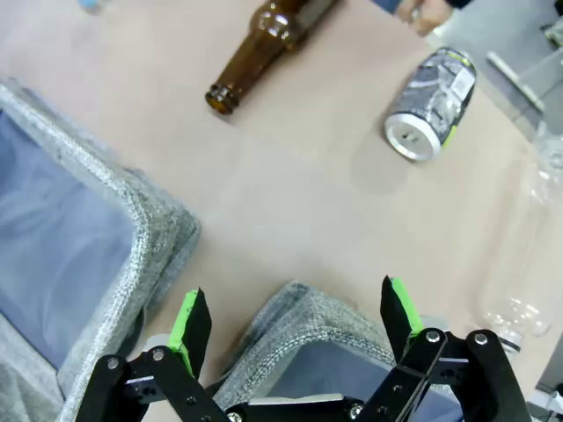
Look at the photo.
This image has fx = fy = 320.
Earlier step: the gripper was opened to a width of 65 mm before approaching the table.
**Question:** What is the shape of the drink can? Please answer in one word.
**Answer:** Cylindrical

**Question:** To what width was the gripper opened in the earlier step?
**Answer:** 65 mm

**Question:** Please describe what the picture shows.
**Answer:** A black gripper with green-edged fingers is positioned above a table holding two grey fabric bins, a glass bottle, a drink can and a clear plastic bottle.

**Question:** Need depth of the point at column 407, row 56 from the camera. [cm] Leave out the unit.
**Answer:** 28.8

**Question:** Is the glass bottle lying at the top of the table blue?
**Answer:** No, it is brown.

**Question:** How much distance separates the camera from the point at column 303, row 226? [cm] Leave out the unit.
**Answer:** 25.6

